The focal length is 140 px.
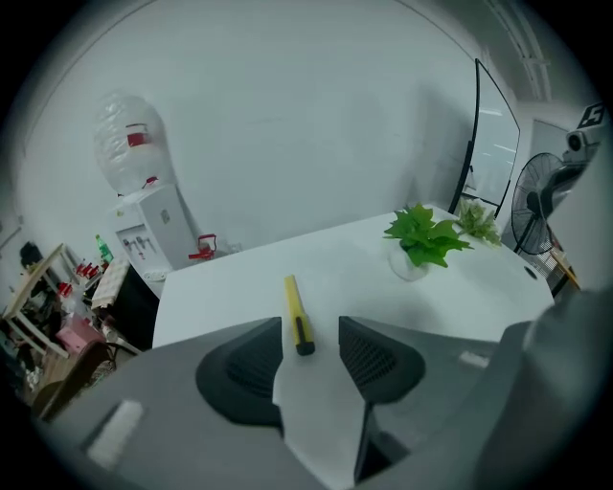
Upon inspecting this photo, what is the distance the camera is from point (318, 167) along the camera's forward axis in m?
0.696

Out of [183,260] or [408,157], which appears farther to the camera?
[408,157]

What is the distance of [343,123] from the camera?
0.580 metres

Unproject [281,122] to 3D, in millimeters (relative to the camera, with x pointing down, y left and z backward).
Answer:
(-563, 123, -538)

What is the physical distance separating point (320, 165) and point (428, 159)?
0.801m

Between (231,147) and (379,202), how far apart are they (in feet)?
3.002

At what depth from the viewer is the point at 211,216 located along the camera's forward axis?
0.723m

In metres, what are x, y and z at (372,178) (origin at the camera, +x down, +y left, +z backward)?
(-0.403, -0.383, -0.777)

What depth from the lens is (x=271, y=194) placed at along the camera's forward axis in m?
0.732

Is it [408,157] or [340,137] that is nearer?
[340,137]

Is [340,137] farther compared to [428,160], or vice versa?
[428,160]

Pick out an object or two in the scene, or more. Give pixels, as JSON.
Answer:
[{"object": "slim yellow plastic utility knife", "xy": [299, 316]}, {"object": "white worktop", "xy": [383, 278]}]

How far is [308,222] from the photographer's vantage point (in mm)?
873

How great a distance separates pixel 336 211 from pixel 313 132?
18.13 inches

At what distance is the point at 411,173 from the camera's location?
792 mm

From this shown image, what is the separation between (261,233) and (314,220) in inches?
13.21

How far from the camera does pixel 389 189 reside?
0.840 m

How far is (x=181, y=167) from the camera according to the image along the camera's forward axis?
53.4 cm
